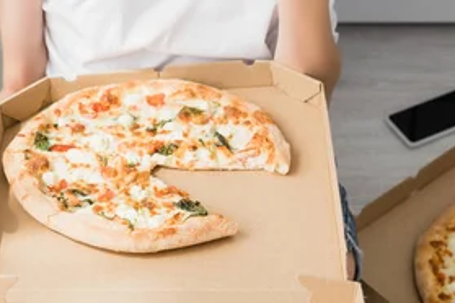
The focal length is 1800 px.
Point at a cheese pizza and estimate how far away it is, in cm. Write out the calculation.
Location: (123, 155)
Edges: (12, 181), (282, 139)
Size in the image = √((282 - 12)² + (181 - 139)²) = 273 px
Actual size ≈ 26.1 cm
Depth = focal length × actual size / size in the image = 1800 × 26.1 / 273 = 172.1 cm
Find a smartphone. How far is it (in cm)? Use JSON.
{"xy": [439, 116], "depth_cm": 268.4}
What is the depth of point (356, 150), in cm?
263.1
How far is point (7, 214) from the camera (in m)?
1.643
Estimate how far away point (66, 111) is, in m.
1.752
